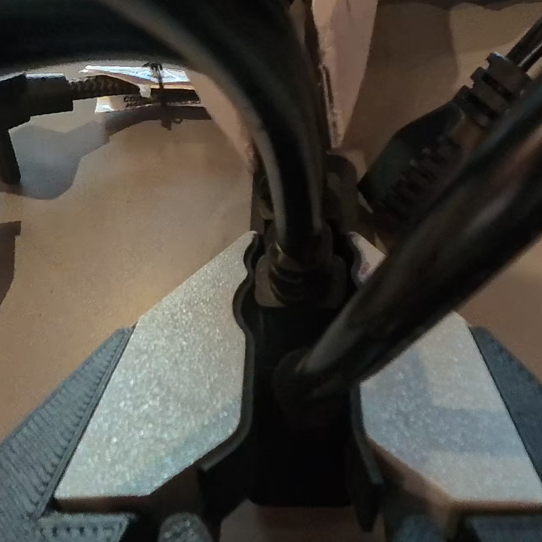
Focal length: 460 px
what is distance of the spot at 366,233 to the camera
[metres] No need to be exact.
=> 0.18 m
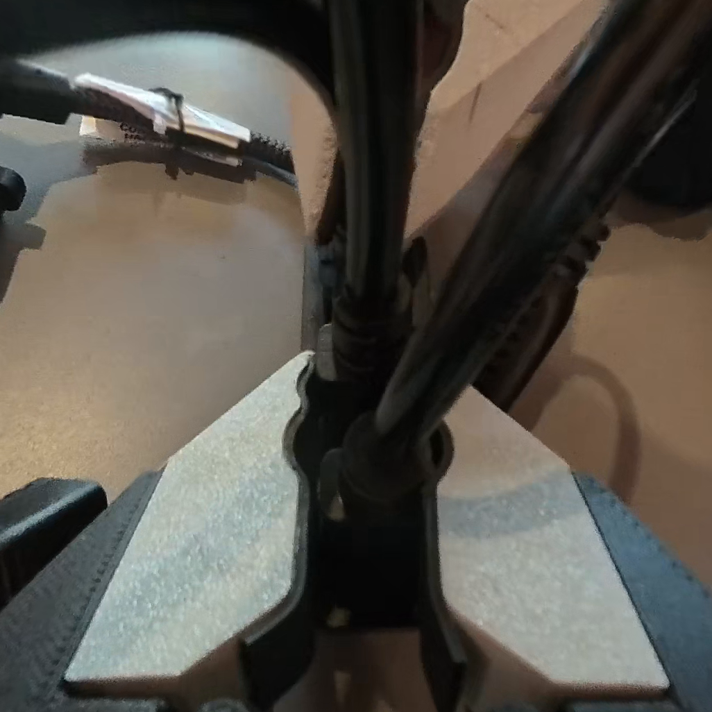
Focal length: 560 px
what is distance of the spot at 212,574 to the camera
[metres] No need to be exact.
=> 0.07 m
